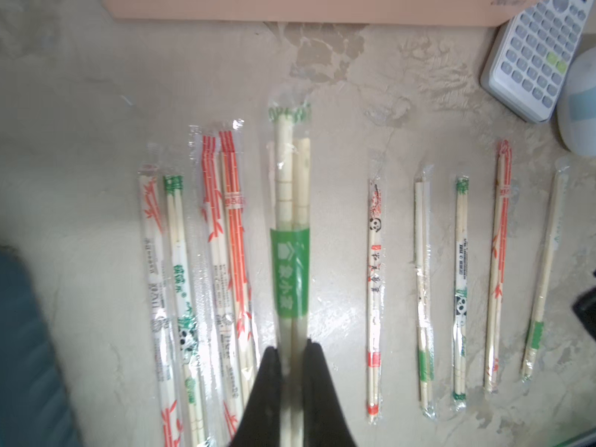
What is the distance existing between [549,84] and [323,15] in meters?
0.219

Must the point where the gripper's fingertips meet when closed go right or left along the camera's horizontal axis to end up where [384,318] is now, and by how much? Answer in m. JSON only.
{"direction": "right", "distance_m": 0.078}

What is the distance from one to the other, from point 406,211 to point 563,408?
0.997 feet

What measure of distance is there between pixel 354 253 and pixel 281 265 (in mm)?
150

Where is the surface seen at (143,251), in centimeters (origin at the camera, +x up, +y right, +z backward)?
(-1.8, -10.9, -17.6)

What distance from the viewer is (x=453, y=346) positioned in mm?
249

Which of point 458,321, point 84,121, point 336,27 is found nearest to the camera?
point 84,121

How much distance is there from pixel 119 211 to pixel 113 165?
0.029 metres

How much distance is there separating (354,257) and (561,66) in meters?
0.254

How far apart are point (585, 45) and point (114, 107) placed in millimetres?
436

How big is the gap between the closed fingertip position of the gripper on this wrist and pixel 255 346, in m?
0.117

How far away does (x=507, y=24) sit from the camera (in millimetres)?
215

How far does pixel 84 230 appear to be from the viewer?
0.548 feet

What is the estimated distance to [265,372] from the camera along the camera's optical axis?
7.5cm

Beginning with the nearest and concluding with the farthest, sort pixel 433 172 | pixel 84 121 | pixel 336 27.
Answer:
1. pixel 84 121
2. pixel 336 27
3. pixel 433 172

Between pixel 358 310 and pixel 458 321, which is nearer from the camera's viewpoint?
pixel 358 310

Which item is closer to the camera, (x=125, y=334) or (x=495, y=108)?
(x=125, y=334)

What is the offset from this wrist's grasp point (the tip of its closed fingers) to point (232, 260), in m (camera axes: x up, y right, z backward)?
(0.022, -0.048, -0.093)

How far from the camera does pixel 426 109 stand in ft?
0.718

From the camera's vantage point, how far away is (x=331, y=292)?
0.697ft

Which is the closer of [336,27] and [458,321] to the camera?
[336,27]

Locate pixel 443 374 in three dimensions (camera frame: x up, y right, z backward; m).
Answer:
(-0.138, 0.142, -0.248)

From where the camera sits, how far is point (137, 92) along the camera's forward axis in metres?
0.166

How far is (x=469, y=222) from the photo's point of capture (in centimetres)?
24.0

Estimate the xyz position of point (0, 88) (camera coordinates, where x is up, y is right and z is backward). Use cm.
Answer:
(7.8, -18.3, -15.0)

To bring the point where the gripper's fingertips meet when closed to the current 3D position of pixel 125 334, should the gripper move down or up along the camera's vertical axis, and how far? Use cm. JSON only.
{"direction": "down", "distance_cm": 2.6}

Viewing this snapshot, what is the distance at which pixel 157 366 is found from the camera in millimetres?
185
